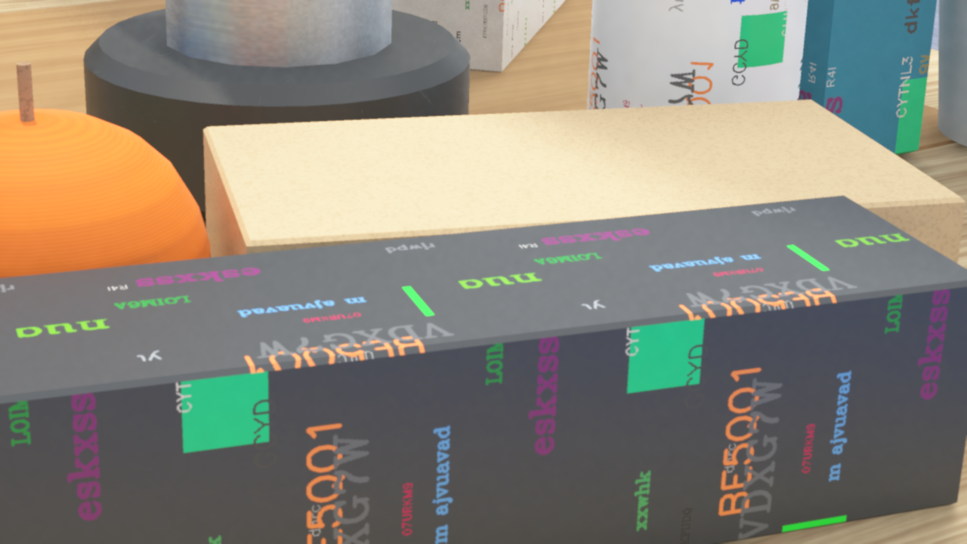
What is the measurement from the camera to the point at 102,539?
25.2 centimetres

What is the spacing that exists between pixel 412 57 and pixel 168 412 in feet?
0.684

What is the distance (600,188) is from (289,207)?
60mm

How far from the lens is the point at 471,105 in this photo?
20.82 inches

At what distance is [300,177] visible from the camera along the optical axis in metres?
0.339

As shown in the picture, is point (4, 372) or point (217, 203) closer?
point (4, 372)

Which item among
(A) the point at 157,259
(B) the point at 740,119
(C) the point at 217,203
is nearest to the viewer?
(A) the point at 157,259

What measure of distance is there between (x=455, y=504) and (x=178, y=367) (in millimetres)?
49

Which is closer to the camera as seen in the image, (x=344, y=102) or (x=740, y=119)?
(x=740, y=119)

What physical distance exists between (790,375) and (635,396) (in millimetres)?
27

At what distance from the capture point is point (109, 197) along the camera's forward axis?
0.298m

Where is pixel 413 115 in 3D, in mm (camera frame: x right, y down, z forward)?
(-17, -38, 428)

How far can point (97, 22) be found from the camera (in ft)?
2.011

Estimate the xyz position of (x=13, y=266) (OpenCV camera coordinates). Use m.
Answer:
(-0.077, -0.001, 0.289)

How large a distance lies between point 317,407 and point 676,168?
0.120m

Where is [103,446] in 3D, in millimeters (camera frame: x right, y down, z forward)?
(-53, 24, 247)

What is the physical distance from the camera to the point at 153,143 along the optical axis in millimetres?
422

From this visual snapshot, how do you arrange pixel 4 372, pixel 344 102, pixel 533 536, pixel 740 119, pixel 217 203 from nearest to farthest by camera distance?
pixel 4 372 → pixel 533 536 → pixel 217 203 → pixel 740 119 → pixel 344 102

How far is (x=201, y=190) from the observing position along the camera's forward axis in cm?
42.0

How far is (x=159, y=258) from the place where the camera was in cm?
30.1

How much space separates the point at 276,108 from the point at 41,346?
164 mm

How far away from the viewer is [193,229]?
31.2 cm

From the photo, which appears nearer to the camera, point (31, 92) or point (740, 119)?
point (31, 92)
